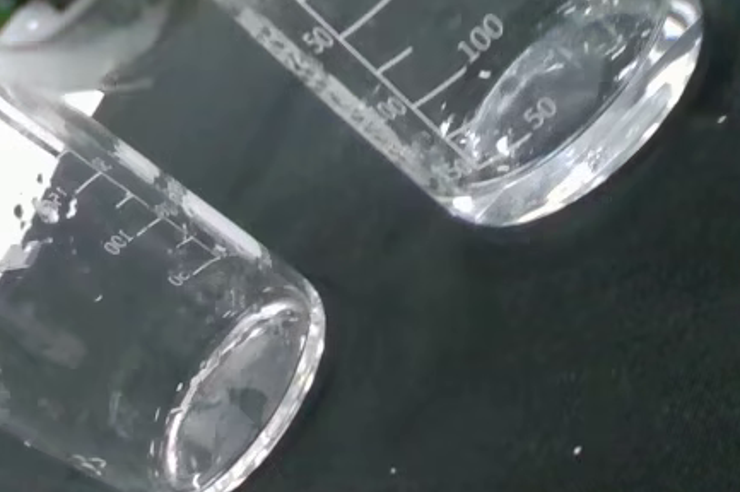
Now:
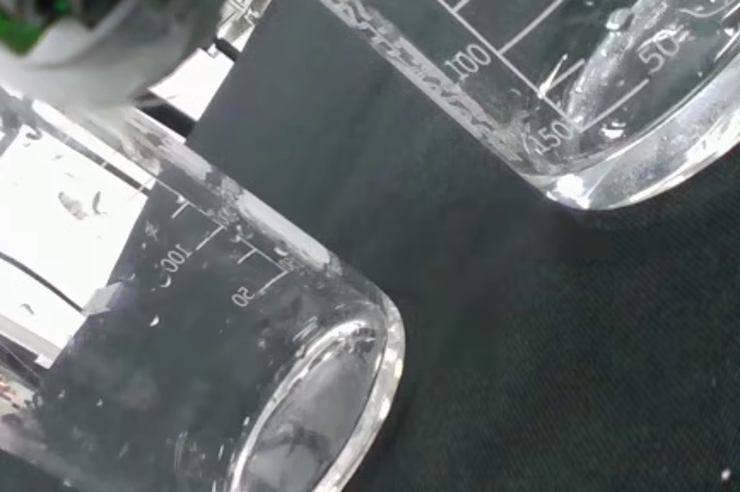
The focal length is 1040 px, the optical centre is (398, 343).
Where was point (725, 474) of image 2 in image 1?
[577, 449]
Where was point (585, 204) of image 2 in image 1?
[480, 220]
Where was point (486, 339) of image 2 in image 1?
[396, 328]
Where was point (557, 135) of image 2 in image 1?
[459, 170]
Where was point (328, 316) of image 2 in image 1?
[256, 298]
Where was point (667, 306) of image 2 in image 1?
[541, 313]
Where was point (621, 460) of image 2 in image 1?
[501, 436]
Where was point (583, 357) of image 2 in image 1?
[475, 351]
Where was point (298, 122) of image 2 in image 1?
[218, 99]
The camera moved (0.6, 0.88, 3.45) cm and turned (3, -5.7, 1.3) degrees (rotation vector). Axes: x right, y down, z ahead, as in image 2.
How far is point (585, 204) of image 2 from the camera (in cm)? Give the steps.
Same point in image 1: (480, 220)
Lens distortion: small
Without the rotation = (480, 220) rotated by (-3, 5.7, -1.3) degrees = (582, 271)
Disparity in y = 271 − 204 = 67 px
Pixels from centre = 271 − 343 = -72 px
Depth = (focal length × move down − pixels from centre × move ahead) ÷ disparity = (1040 × 0.88 − (-72) × 3.45) ÷ 67 = (915.2 − (-248.4)) ÷ 67 = 1163.6 ÷ 67 = 17.4 cm
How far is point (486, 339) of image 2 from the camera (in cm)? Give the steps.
Same point in image 1: (396, 328)
Lens distortion: small
Without the rotation = (396, 328) rotated by (-3, 5.7, -1.3) degrees = (500, 381)
Disparity in y = 381 − 339 = 42 px
Pixels from centre = 381 − 343 = 38 px
Depth = (focal length × move down − pixels from centre × move ahead) ÷ disparity = (1040 × 0.88 − 38 × 3.45) ÷ 42 = (915.2 − 131.1) ÷ 42 = 784.1 ÷ 42 = 18.7 cm
